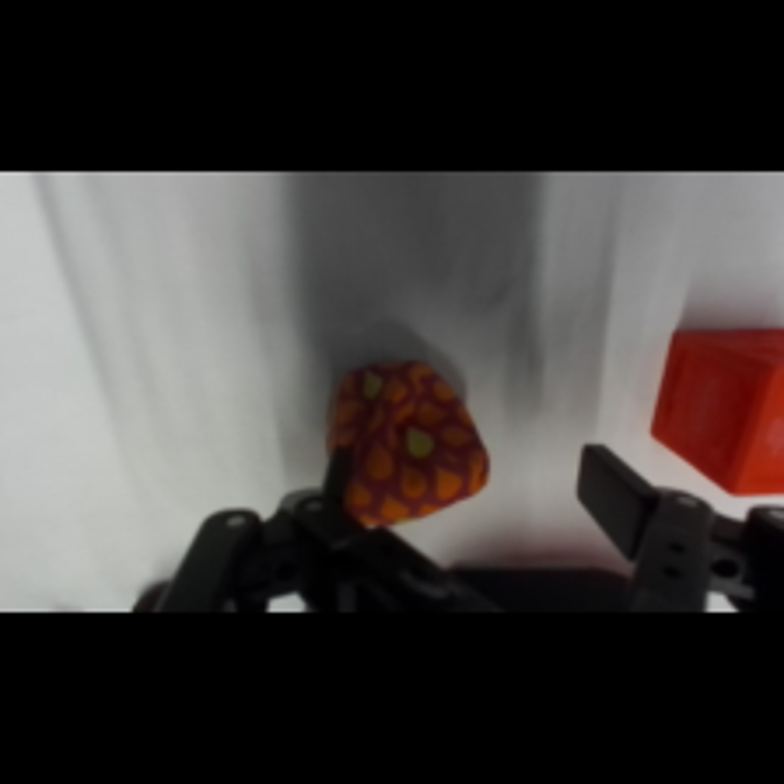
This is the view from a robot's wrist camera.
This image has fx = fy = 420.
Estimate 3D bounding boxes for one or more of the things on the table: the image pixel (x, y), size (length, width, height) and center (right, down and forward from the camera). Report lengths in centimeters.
- orange patterned bean bag: [414, 449]; [5.5, 5.2, 5.8]; [0.3, 1.4, 17.7] cm

